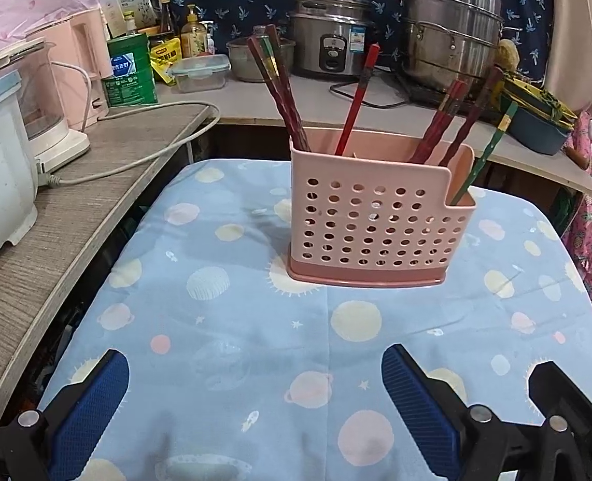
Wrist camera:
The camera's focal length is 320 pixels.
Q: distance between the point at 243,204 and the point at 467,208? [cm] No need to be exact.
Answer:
About 28 cm.
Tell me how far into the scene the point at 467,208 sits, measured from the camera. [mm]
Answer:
I'd say 272 mm.
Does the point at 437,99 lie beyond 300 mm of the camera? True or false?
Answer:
True
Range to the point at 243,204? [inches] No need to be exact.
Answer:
Maybe 17 in.
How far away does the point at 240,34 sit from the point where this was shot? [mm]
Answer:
Depth: 1003 mm.
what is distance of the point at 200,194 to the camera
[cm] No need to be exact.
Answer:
44 cm.
